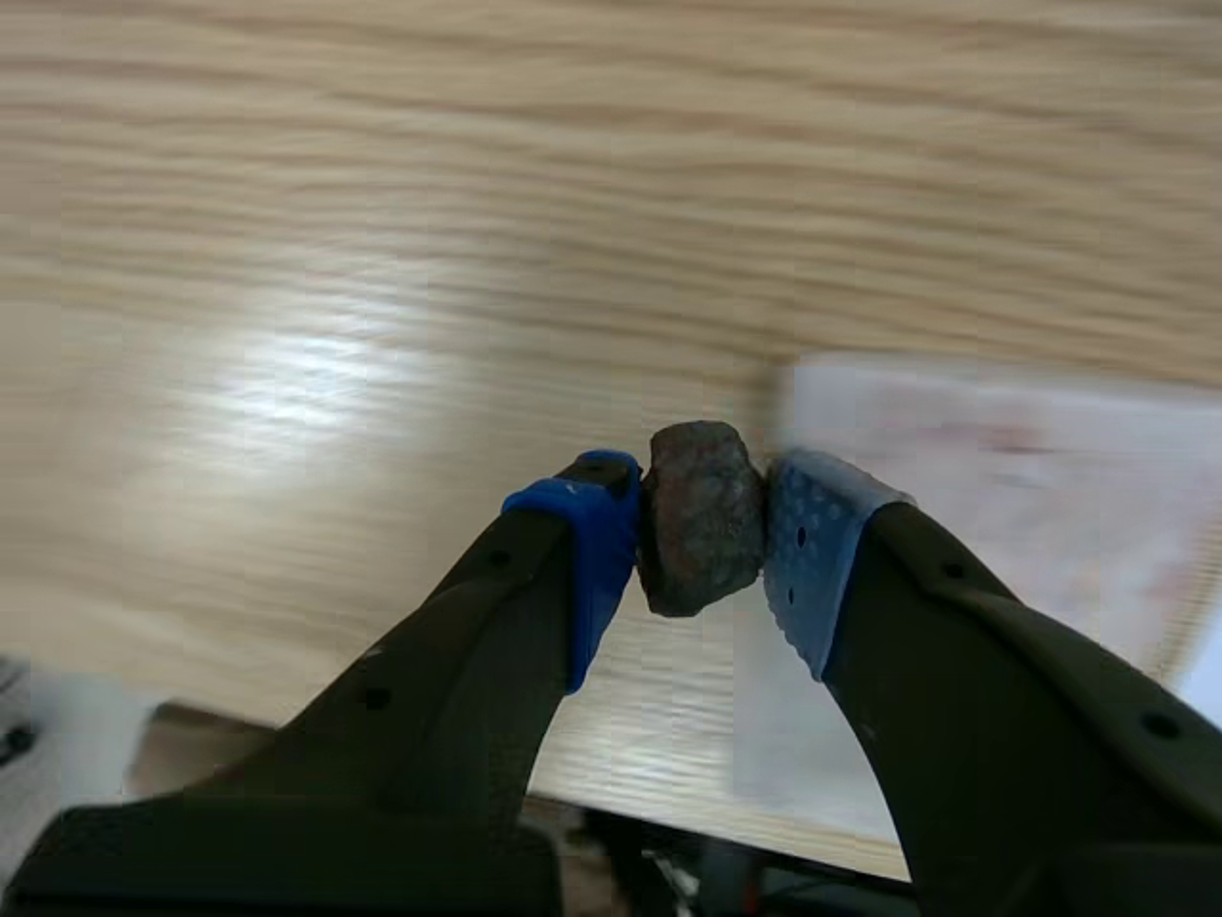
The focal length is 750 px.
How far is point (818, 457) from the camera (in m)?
0.114
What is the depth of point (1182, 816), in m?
0.060
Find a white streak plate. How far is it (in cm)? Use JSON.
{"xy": [1014, 499], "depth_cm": 10.7}
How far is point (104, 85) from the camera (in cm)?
12.0
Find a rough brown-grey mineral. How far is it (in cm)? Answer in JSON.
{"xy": [699, 516], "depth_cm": 12.6}
